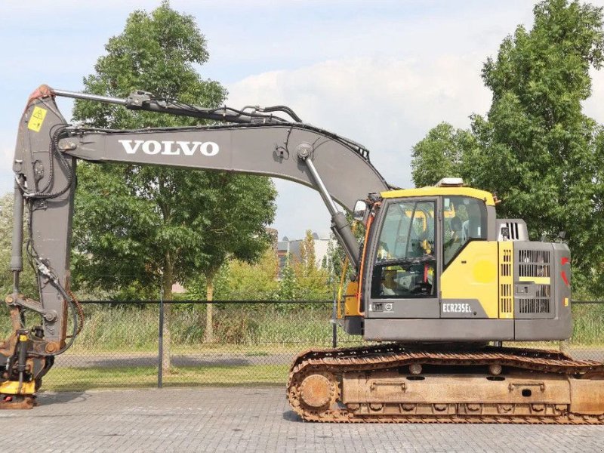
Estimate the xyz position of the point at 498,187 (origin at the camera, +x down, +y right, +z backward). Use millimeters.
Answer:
(-812, 4107, -18000)

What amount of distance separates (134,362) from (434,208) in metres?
9.23

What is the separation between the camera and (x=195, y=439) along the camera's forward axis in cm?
1030

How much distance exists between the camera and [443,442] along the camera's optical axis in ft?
32.7

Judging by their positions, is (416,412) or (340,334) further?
(340,334)

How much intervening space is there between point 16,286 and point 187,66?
6.58 m

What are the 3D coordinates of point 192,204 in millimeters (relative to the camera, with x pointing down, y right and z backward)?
(-439, -2151, -17000)

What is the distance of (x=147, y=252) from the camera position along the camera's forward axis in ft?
55.9

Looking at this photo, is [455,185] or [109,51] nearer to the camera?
[455,185]

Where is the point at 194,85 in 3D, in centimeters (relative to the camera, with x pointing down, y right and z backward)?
(-282, -216, -1728)

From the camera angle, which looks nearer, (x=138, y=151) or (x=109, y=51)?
(x=138, y=151)

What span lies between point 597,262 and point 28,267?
17.7 metres

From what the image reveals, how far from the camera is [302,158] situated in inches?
499

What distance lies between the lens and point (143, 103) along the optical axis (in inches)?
513

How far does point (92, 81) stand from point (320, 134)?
6.54 metres

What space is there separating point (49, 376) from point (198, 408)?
645 cm

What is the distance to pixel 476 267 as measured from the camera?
11359mm

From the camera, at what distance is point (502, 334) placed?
1136 centimetres

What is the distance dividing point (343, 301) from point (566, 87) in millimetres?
8404

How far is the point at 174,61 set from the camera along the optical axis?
17.4 m

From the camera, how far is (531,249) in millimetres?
11516
